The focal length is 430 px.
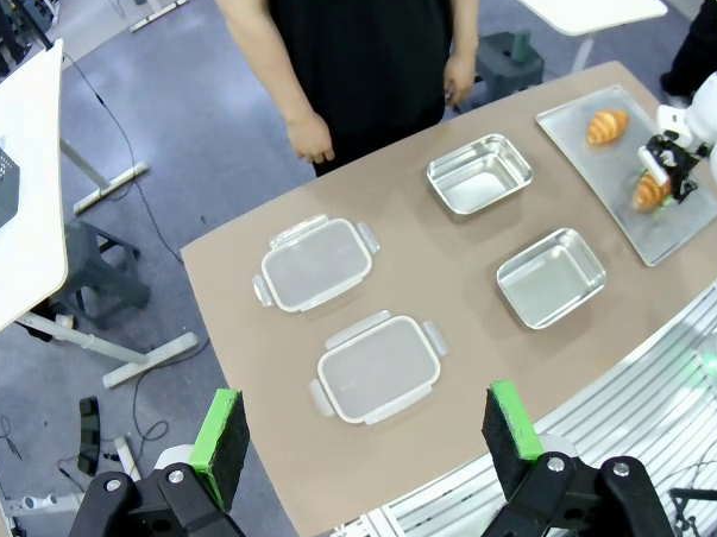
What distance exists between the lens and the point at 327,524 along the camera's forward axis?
0.619m

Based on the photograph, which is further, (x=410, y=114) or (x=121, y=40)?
(x=121, y=40)

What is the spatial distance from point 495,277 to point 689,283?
0.435 m

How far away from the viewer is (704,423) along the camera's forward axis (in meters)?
0.711

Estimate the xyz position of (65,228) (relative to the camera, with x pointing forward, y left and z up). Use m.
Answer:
(1.446, 1.170, 0.165)

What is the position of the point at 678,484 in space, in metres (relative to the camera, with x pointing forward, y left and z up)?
(0.674, -0.704, -0.473)

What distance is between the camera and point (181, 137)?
212.0cm

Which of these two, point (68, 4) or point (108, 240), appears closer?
point (108, 240)

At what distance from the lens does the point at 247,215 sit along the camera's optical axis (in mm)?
841

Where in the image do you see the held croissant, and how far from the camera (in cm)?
(646, 194), 75.2 cm

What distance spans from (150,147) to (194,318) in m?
1.052

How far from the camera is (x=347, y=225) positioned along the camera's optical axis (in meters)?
0.804

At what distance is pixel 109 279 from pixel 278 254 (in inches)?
44.43

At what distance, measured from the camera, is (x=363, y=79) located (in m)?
0.795

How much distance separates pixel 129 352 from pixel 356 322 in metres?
1.213

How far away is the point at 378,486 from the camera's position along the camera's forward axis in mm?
638

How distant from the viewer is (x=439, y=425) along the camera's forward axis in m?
0.666

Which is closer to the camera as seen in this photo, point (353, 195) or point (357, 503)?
point (357, 503)
